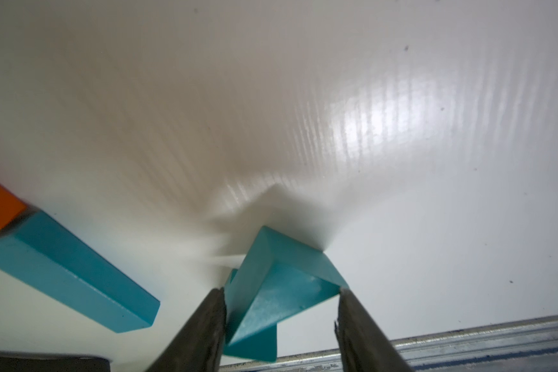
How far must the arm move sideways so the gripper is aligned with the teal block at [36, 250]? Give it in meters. Maybe 0.110 meters left.
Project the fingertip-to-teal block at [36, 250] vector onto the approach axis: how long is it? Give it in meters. About 0.010 meters.
